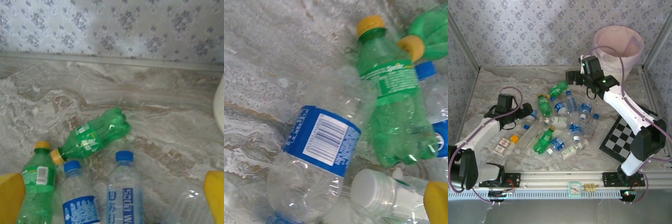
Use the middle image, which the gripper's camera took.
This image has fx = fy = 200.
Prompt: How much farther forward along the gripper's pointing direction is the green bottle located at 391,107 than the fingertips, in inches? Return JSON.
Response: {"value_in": 4.3}

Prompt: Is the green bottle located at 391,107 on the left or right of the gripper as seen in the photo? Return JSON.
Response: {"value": "right"}

